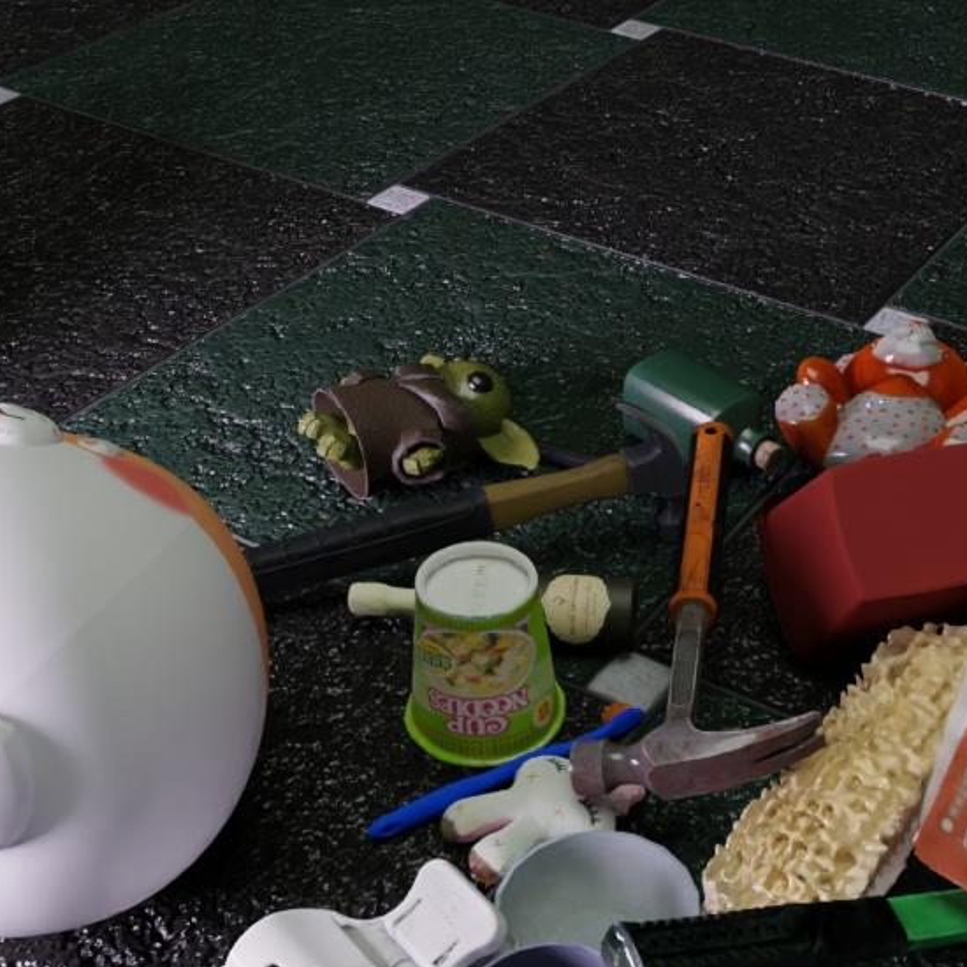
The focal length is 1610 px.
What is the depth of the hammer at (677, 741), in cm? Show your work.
Opposite edges: (725, 424), (584, 796)
Actual span across the line of sight: about 24.3 cm
Apparent span = sqrt((725 - 584)^2 + (796 - 424)^2) = 398 px
Depth = focal length * actual span / apparent span = 1610 * 24.3 / 398 = 98.3 cm
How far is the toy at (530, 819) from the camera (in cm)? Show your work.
Opposite edges: (468, 869), (644, 788)
Actual span across the line of sight: about 10.9 cm
Apparent span = sqrt((644 - 468)^2 + (869 - 788)^2) = 194 px
Depth = focal length * actual span / apparent span = 1610 * 10.9 / 194 = 90.5 cm
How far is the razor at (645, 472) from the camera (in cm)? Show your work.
Opposite edges: (541, 446), (685, 500)
Actual span across the line of sight: about 11.3 cm
Apparent span = sqrt((685 - 541)^2 + (500 - 446)^2) = 154 px
Depth = focal length * actual span / apparent span = 1610 * 11.3 / 154 = 118.1 cm
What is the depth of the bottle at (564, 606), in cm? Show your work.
Opposite edges: (349, 609), (636, 609)
Actual span across the line of sight: about 18.4 cm
Apparent span = 636 - 349 = 287 px
Depth = focal length * actual span / apparent span = 1610 * 18.4 / 287 = 103.2 cm
